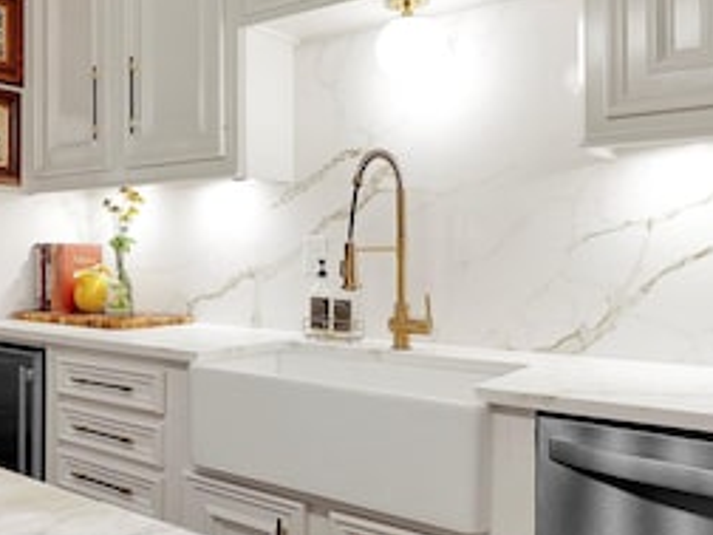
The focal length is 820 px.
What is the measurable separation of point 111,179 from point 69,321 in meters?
0.51

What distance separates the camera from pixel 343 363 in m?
2.33

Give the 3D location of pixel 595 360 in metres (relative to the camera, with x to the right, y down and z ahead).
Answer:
(0.55, 0.23, 2.17)

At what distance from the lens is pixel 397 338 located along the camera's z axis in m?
2.29

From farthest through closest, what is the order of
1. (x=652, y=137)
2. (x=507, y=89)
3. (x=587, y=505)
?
(x=507, y=89) → (x=652, y=137) → (x=587, y=505)

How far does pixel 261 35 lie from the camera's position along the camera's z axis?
248cm

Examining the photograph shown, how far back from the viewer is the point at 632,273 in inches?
85.7

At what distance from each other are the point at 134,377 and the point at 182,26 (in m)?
1.12

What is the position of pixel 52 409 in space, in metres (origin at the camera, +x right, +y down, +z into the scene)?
(-0.95, 0.44, 2.39)

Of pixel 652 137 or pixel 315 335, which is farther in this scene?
pixel 315 335

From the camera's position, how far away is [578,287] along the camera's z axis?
2.24 metres

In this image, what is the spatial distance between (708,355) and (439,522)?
79 cm

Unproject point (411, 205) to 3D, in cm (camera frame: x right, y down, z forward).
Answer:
(13, -18, 246)

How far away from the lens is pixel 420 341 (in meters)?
2.43

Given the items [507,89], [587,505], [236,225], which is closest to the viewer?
[587,505]

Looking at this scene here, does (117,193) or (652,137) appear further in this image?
(117,193)

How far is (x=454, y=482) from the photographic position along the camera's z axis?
168 centimetres

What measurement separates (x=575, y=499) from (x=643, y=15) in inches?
39.1

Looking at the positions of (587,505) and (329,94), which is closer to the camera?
(587,505)

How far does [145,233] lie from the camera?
2993 mm

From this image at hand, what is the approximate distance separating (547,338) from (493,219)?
1.13ft

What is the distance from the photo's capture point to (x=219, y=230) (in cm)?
282

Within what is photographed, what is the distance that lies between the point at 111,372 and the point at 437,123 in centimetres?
117
